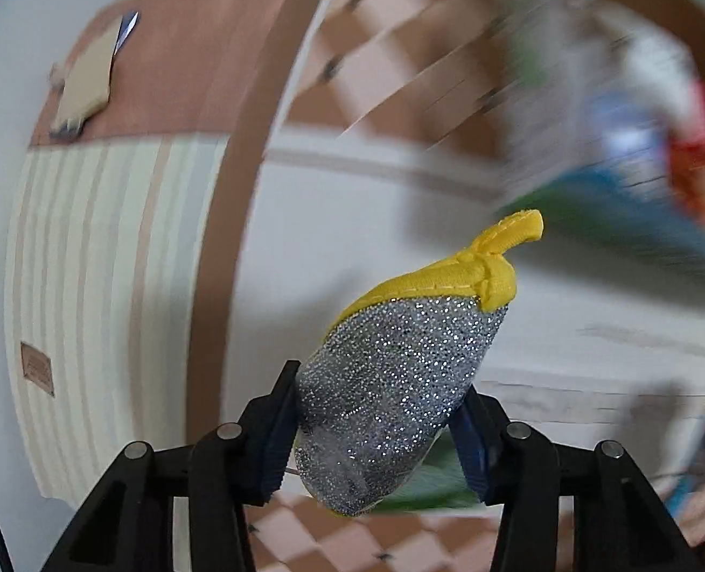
Estimate depth: the table at (347,237). In cm, please. Digits only.
25.0
Not the pixel distance, the real one: how far is the silver glittery scrubbing sponge at (400,388) from the table at (347,237) (cm)? Digits only.
17.7
distance camera the spot at pixel (262,131)
In cm, please. Digits only.
25.2
depth from camera for the spot at pixel (381,326)
In cm, please. Digits only.
9.4
The silver glittery scrubbing sponge at (400,388) is how far from the camera (cm)? Digits only.
8.6
